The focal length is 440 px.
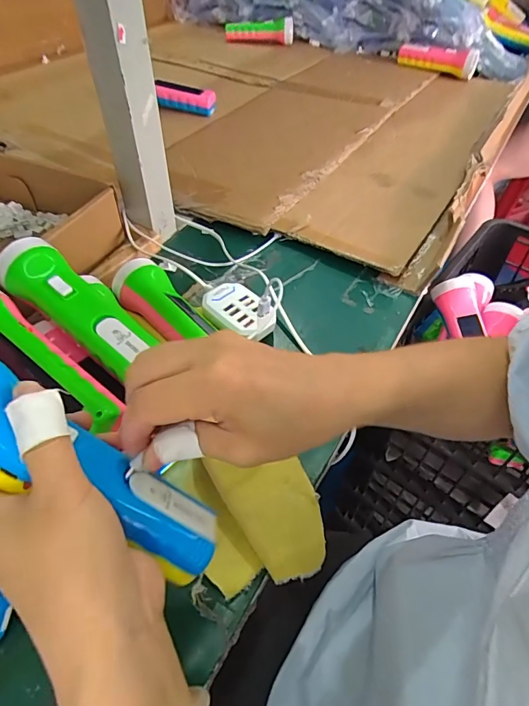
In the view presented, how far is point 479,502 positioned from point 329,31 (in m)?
1.052

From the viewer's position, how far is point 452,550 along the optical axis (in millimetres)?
352

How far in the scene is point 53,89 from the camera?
77.3 cm

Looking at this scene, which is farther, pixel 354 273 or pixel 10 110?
pixel 10 110

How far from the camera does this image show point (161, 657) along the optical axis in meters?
0.180

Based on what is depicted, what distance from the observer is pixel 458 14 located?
0.886m

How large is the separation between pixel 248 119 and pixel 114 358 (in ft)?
2.165

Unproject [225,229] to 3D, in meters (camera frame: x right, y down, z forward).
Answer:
(-0.048, -0.153, 0.540)

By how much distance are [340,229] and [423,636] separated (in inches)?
16.59

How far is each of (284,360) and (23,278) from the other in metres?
0.247

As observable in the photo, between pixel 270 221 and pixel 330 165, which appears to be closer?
pixel 270 221

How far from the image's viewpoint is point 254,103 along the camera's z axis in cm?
84.0

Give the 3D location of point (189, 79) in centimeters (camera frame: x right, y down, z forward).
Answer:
(-16.2, -59.0, 94.4)

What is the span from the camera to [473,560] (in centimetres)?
33.0

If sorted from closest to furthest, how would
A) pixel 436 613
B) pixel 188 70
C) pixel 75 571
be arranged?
pixel 75 571 < pixel 436 613 < pixel 188 70

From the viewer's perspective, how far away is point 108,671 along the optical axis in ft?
0.528

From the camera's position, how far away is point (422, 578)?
13.44 inches

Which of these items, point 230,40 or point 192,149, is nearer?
point 192,149

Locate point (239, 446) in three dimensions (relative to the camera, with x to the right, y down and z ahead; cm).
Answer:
(-1.2, 4.6, 21.5)

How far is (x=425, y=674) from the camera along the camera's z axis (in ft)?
0.963

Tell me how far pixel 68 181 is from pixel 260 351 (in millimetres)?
395

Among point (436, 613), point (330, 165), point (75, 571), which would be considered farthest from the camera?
point (330, 165)

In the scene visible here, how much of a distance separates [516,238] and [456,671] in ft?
2.252
